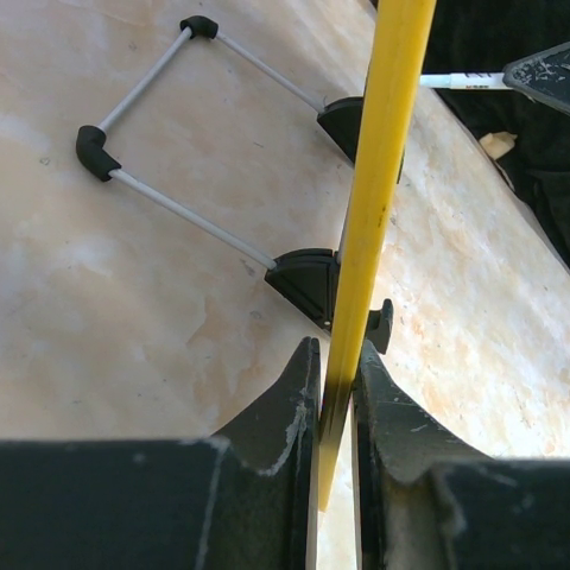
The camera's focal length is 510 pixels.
Current distance from fingertips to the white marker? Tell me briefly. It's 0.273 m.
